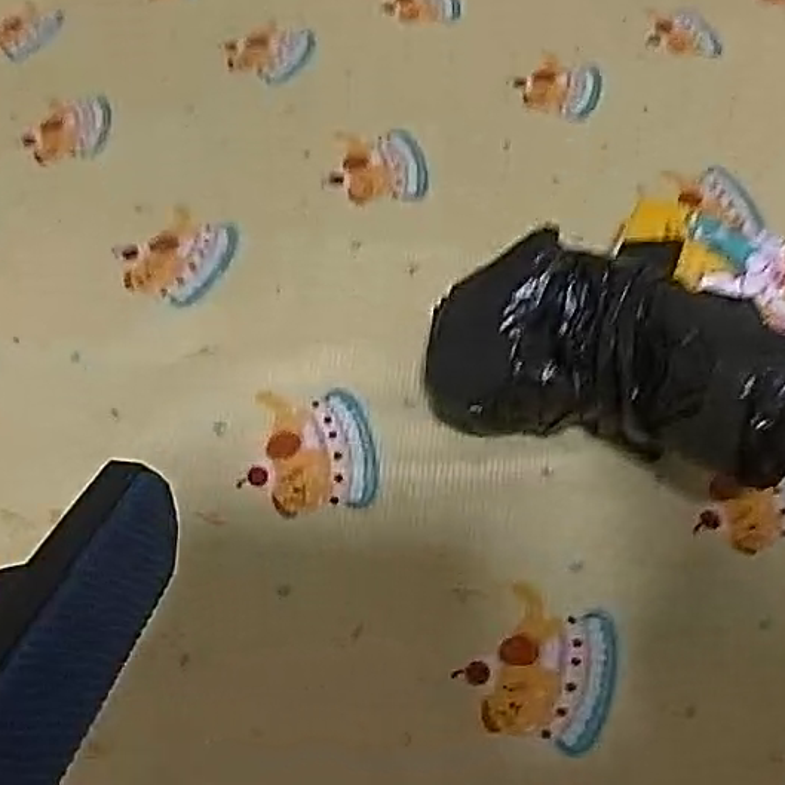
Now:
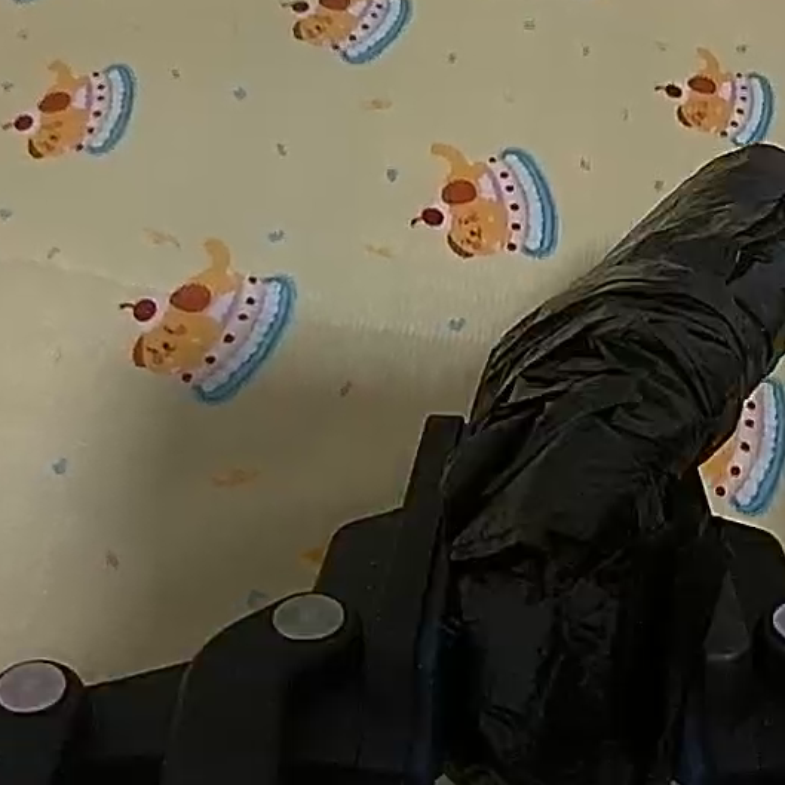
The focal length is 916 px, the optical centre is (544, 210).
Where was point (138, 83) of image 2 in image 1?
[113, 108]
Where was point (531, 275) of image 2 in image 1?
[410, 213]
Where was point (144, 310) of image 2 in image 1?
[130, 254]
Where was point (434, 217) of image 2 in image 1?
[338, 179]
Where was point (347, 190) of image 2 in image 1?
[274, 167]
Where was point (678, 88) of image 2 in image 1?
[524, 80]
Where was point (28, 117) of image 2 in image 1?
[32, 137]
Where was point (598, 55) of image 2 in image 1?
[461, 63]
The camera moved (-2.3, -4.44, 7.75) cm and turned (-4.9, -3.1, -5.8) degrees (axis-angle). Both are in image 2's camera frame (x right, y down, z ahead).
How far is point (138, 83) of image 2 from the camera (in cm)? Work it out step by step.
Match in image 1: (113, 108)
Lens distortion: too large to triangulate
Depth by eye ≈ 23.8 cm
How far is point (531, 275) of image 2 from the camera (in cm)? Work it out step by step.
Match in image 1: (410, 213)
Lens distortion: small
Without the rotation = (410, 213) rotated by (4.9, 3.1, 5.8) degrees = (464, 124)
Shift in y = 124 − 275 = -151 px
Pixels from centre = 124 − 210 = -86 px
Depth = (focal length × move down − pixels from centre × move ahead) / shift = (916 × (-4.44) − (-86) × 7.75) / (-151) = (-4067.04 − (-666.5)) / (-151) = -3400.54 / (-151) = 22.5 cm
